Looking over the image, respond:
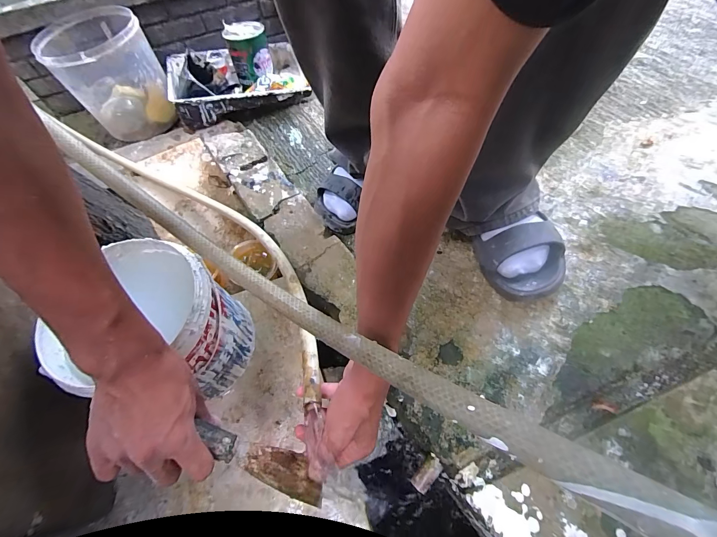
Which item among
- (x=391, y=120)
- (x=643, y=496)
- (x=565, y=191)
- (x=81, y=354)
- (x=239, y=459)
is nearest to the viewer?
(x=643, y=496)

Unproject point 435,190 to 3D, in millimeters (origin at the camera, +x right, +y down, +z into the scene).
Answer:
(48, -49, 209)

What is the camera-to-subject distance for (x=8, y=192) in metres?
0.19

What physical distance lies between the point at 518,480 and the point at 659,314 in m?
0.28

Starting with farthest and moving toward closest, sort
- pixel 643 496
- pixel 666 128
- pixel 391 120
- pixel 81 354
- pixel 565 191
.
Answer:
pixel 666 128
pixel 565 191
pixel 81 354
pixel 391 120
pixel 643 496

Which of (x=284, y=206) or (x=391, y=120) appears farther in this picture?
(x=284, y=206)

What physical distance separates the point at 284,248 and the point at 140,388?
341 mm

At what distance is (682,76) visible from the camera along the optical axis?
2.472 ft

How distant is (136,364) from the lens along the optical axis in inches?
10.35

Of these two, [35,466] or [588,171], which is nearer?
[35,466]

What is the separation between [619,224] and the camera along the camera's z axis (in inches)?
20.87

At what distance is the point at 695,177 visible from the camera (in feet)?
1.84

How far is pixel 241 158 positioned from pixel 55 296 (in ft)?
1.96

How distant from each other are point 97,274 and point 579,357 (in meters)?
0.49

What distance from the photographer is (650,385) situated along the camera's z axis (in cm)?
39.1

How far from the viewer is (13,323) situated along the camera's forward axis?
1.270 ft

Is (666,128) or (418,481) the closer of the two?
(418,481)

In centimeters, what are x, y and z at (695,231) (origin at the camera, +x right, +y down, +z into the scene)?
(49.7, -5.5, 49.5)

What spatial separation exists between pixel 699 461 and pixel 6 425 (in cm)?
69.4

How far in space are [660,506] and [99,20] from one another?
49.54 inches

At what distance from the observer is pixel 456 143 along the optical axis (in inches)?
7.50

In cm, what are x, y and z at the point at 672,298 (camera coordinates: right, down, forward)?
(40.6, 3.8, 43.3)

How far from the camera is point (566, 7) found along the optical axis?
0.464ft
